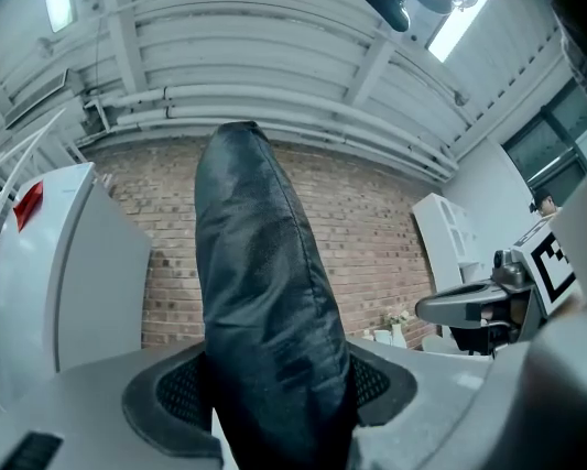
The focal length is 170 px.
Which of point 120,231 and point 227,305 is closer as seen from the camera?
point 227,305

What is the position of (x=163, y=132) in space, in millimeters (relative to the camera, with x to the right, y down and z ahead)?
(-1178, -1005, 1181)

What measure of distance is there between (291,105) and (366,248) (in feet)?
4.27

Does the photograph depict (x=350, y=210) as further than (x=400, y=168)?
No

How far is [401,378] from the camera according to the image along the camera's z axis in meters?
0.05

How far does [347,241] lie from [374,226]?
0.35 m

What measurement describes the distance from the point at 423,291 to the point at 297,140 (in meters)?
1.80

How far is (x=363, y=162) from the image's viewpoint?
68.75 inches

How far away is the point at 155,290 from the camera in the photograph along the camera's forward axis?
2.306 feet

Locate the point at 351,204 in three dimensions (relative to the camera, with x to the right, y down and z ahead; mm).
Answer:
(486, -260, 1370)

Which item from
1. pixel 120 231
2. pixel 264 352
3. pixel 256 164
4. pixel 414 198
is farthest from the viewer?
pixel 414 198

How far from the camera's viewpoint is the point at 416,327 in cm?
106.9

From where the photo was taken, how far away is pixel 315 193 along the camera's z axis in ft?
4.27

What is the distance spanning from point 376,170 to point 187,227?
1902 mm

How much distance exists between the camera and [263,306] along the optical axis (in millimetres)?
69

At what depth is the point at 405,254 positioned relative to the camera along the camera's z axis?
133.2 centimetres

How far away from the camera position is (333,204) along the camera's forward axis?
1303mm
